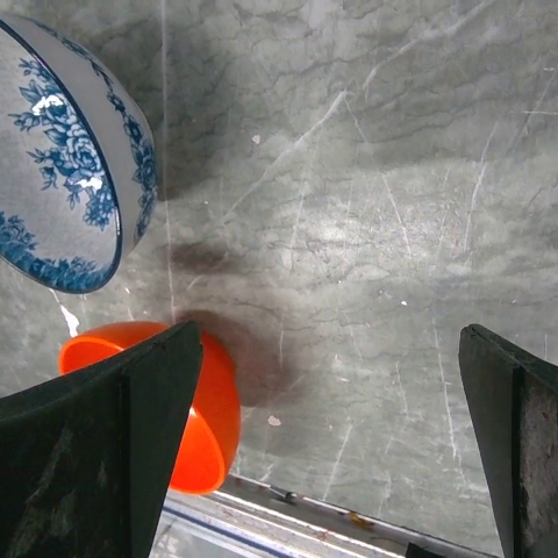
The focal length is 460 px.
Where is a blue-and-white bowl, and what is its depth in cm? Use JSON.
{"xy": [63, 179], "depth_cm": 23.3}
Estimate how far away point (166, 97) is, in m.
0.203
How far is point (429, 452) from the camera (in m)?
0.248
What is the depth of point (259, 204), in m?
0.211
